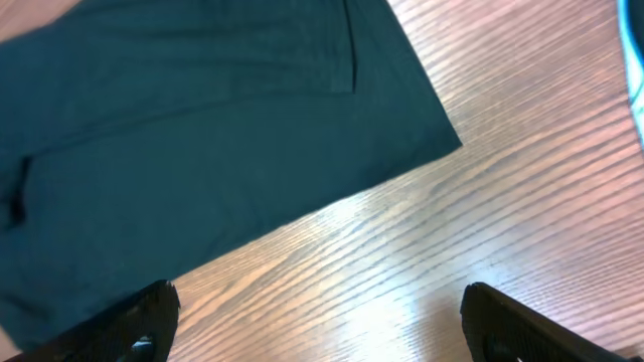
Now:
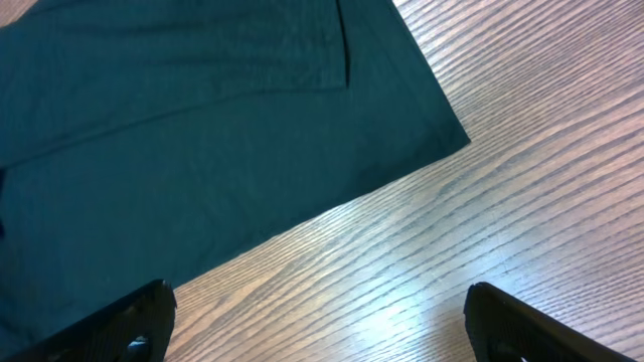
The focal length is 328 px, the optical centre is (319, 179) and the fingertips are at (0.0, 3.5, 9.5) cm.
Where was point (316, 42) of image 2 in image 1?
[328, 52]
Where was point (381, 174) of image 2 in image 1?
[382, 172]
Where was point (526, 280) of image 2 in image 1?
[509, 272]
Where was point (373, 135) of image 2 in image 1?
[376, 136]
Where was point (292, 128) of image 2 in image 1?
[302, 127]
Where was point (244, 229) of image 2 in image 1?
[253, 220]
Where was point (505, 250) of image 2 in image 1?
[491, 245]
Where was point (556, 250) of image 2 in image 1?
[536, 246]
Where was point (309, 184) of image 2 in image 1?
[316, 179]
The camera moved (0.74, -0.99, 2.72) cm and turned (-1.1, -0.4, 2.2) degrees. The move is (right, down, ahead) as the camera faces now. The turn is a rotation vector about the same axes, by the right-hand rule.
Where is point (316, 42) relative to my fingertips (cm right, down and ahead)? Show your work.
Same point in image 1: (328, 52)
Lens distortion: small
Without the rotation = (328, 52) rotated by (1.1, 0.4, -2.2) degrees = (325, 44)
Parallax in x = 325 − 316 = 9 px, too small to triangulate
Depth by eye ≈ 25.4 cm
Right of the camera = (x − centre x) × depth ÷ focal length = (316 − 319) × 25.4 ÷ 328 = -0.2 cm
Down from the camera = (y − centre y) × depth ÷ focal length = (42 − 179) × 25.4 ÷ 328 = -10.6 cm
Offset = (right, down, depth) − fingertips = (-0.2, -10.6, 25.4) − (0.0, 3.5, 9.5) = (-0.2, -14.1, 15.9) cm
Between the fingers? no
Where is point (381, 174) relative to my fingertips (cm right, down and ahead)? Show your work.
Same point in image 1: (382, 172)
Lens distortion: small
Without the rotation = (382, 172) rotated by (1.1, 0.4, -2.2) degrees = (384, 163)
Parallax in y = 163 − 174 = -11 px
Pixels from centre = 163 − 179 = -16 px
Depth = (focal length × move down − pixels from centre × move ahead) ÷ parallax = (328 × (-0.99) − (-16) × 2.72) ÷ (-11) = (-324.72 − (-43.52)) ÷ (-11) = -281.2 ÷ (-11) = 25.6 cm
Right of the camera = (x − centre x) × depth ÷ focal length = (381 − 319) × 25.6 ÷ 328 = 4.8 cm
Down from the camera = (y − centre y) × depth ÷ focal length = (174 − 179) × 25.6 ÷ 328 = -0.4 cm
Offset = (right, down, depth) − fingertips = (4.8, -0.4, 25.6) − (0.0, 3.5, 9.5) = (4.8, -3.9, 16.1) cm
Between the fingers? no
